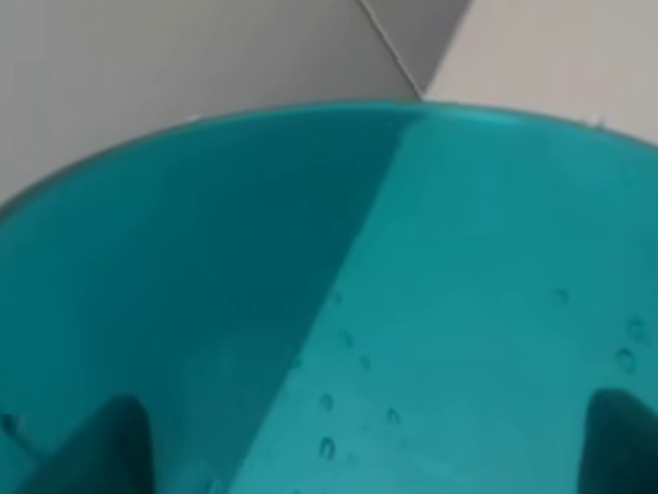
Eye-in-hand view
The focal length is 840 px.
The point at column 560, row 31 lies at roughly 49 centimeters from the camera.
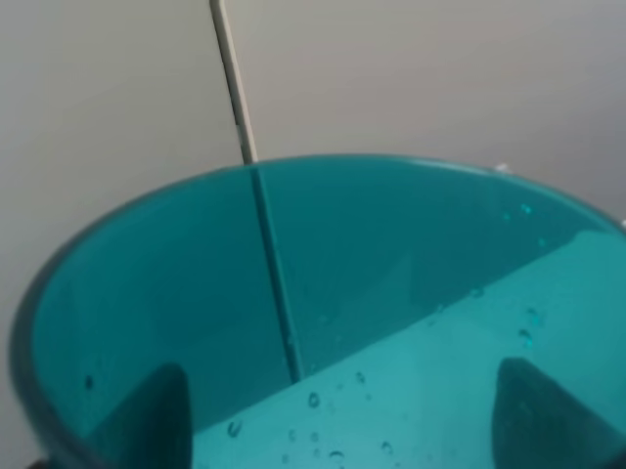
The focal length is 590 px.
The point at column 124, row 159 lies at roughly 32 centimeters from the camera.
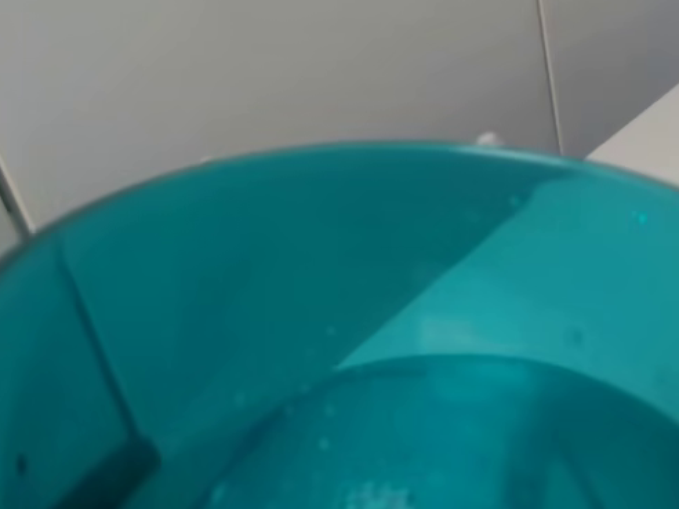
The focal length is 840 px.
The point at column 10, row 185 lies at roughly 39 centimeters from the camera.
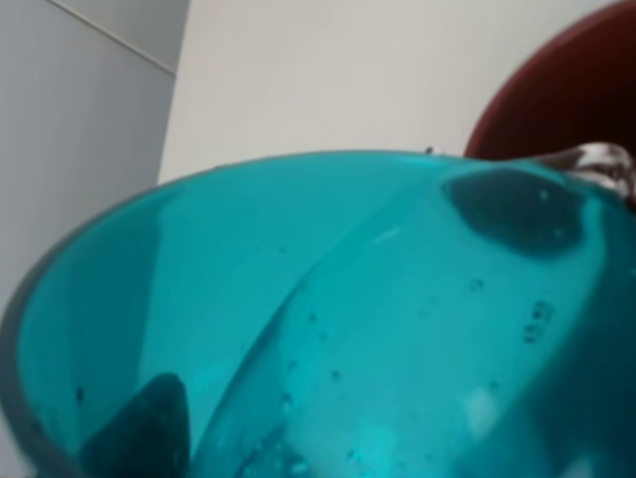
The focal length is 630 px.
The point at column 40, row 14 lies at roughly 51 centimeters from the camera.
